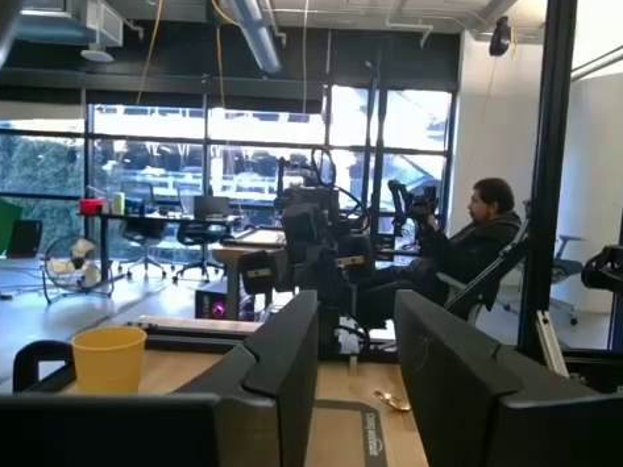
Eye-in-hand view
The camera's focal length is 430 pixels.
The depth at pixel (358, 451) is 0.48 metres.
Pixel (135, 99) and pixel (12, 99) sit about 1.35 metres from each other.
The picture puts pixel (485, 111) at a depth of 4.16 metres.
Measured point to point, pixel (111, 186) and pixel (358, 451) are 4.83 metres apart.
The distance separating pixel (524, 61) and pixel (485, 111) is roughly 0.60 metres.
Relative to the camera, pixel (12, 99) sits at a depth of 4.67 metres.
